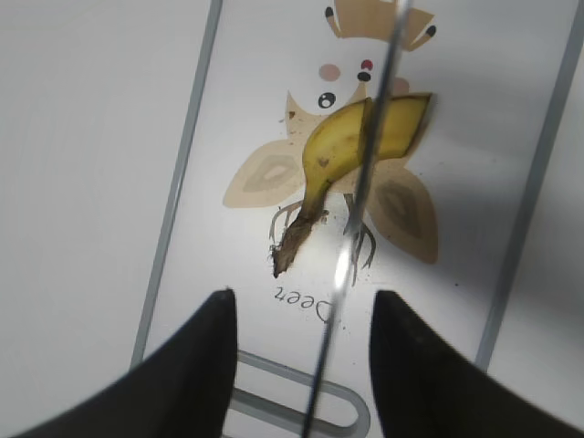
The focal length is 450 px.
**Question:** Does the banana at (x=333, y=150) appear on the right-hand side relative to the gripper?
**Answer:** yes

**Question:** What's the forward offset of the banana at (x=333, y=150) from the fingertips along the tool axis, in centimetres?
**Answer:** roughly 15.1 centimetres

